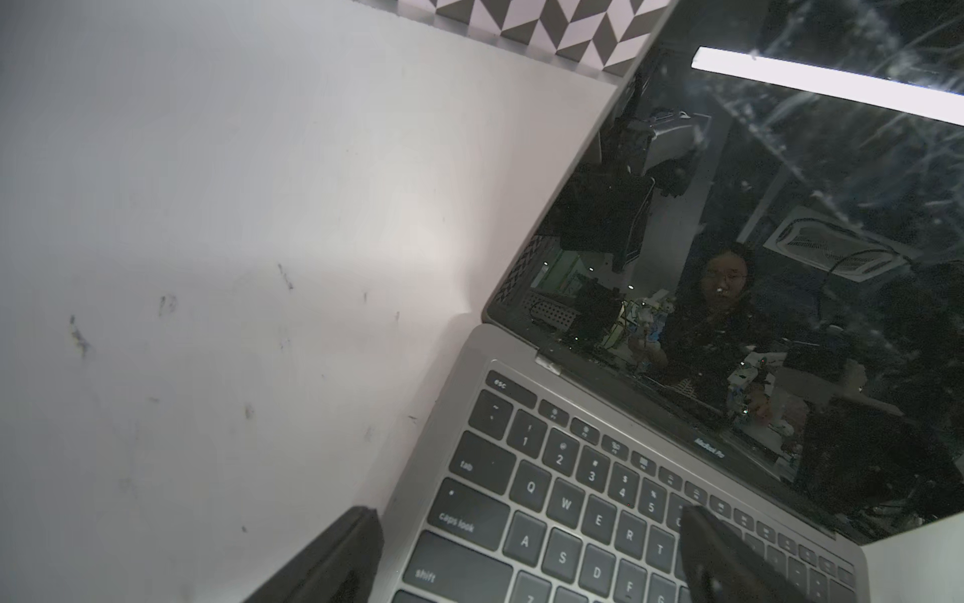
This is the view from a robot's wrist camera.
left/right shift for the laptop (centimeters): right by 10.2
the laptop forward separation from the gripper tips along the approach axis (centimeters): 8.0
